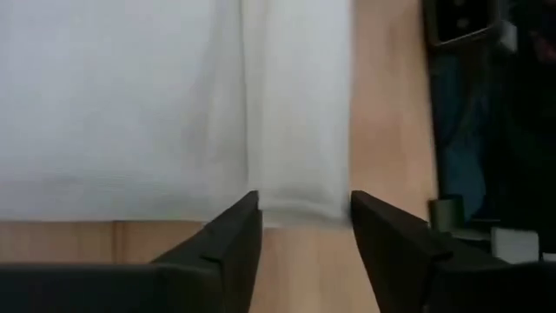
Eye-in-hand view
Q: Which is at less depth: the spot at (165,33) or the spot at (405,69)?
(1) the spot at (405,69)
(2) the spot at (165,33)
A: 2
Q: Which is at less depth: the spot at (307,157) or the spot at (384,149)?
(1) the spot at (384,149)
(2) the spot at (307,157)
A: 2
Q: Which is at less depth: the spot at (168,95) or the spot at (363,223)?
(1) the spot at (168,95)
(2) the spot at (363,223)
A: 2
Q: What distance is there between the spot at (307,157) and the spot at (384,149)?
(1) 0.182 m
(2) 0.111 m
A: 2
